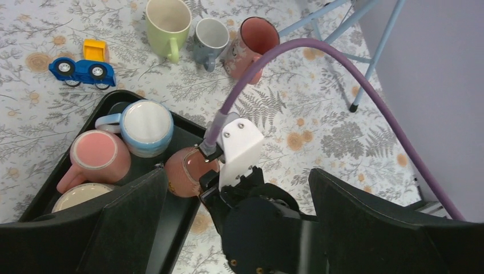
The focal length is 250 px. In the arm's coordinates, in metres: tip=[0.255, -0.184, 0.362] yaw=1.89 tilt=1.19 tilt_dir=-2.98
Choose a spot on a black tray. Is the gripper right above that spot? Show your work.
Black tray: pixel (180, 208)
Going straight down, the gripper lands at: (179, 195)
Gap right in the picture ≈ 0.017 m
Gap up in the picture ≈ -0.018 m
Picture right, in the arm's axes = (cos(yaw), sin(yaw)) = (cos(1.89), sin(1.89)) = (-0.314, 0.949)
Picture up, in the arm's axes = (-sin(yaw), cos(yaw)) = (-0.949, -0.314)
Move = gap right × picture right + gap up × picture up = 0.017 × (-0.314, 0.949) + (-0.018) × (-0.949, -0.314) = (0.012, 0.022) m
Goal = tip + move = (0.255, -0.184) + (0.012, 0.022) = (0.267, -0.162) m
Distance to move = √(0.012² + 0.022²) = 0.025 m
Lined up (within 0.02 m)? 0.025 ≥ 0.02, so no
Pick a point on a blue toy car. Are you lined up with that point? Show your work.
Blue toy car: pixel (86, 71)
Going straight down, the gripper lands at: (179, 195)
Gap right in the picture ≈ -0.164 m
Gap up in the picture ≈ 0.201 m
Picture right, in the arm's axes = (cos(yaw), sin(yaw)) = (cos(1.89), sin(1.89)) = (-0.314, 0.949)
Picture up, in the arm's axes = (-sin(yaw), cos(yaw)) = (-0.949, -0.314)
Move = gap right × picture right + gap up × picture up = -0.164 × (-0.314, 0.949) + 0.201 × (-0.949, -0.314) = (-0.139, -0.219) m
Goal = tip + move = (0.255, -0.184) + (-0.139, -0.219) = (0.116, -0.403) m
Distance to move = √((-0.139)² + (-0.219)²) = 0.259 m
Lined up (within 0.02 m)? 0.259 ≥ 0.02, so no
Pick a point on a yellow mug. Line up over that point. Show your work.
Yellow mug: pixel (168, 14)
Going straight down, the gripper lands at: (179, 195)
Gap right in the picture ≈ -0.045 m
Gap up in the picture ≈ 0.344 m
Picture right, in the arm's axes = (cos(yaw), sin(yaw)) = (cos(1.89), sin(1.89)) = (-0.314, 0.949)
Picture up, in the arm's axes = (-sin(yaw), cos(yaw)) = (-0.949, -0.314)
Move = gap right × picture right + gap up × picture up = -0.045 × (-0.314, 0.949) + 0.344 × (-0.949, -0.314) = (-0.312, -0.151) m
Goal = tip + move = (0.255, -0.184) + (-0.312, -0.151) = (-0.057, -0.335) m
Distance to move = √((-0.312)² + (-0.151)²) = 0.347 m
Lined up before the move (within 0.02 m)? 0.347 ≥ 0.02, so no
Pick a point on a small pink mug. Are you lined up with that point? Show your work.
Small pink mug: pixel (257, 35)
Going straight down, the gripper lands at: (179, 195)
Gap right in the picture ≈ 0.137 m
Gap up in the picture ≈ 0.335 m
Picture right, in the arm's axes = (cos(yaw), sin(yaw)) = (cos(1.89), sin(1.89)) = (-0.314, 0.949)
Picture up, in the arm's axes = (-sin(yaw), cos(yaw)) = (-0.949, -0.314)
Move = gap right × picture right + gap up × picture up = 0.137 × (-0.314, 0.949) + 0.335 × (-0.949, -0.314) = (-0.361, 0.025) m
Goal = tip + move = (0.255, -0.184) + (-0.361, 0.025) = (-0.106, -0.159) m
Distance to move = √((-0.361)² + 0.025²) = 0.362 m
Lined up (within 0.02 m)? 0.362 ≥ 0.02, so no
